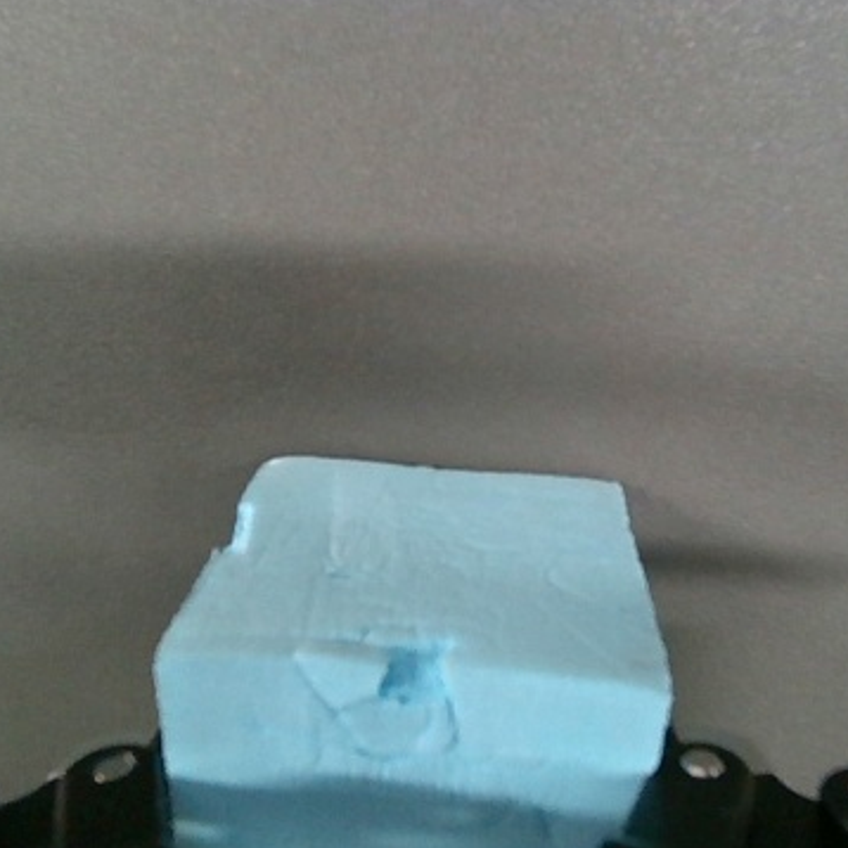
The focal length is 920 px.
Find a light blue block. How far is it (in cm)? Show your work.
Location: (413, 671)
Endpoints: (159, 695), (669, 695)
Size in pixels = 669 - 159 = 510 px
Real size ≈ 5.8 cm
Distance from the camera = focal length · real size / size in pixels = 920 · 5.8 / 510 = 10.5 cm
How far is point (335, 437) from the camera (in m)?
0.16
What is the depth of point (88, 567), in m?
0.17
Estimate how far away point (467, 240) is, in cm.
14.7
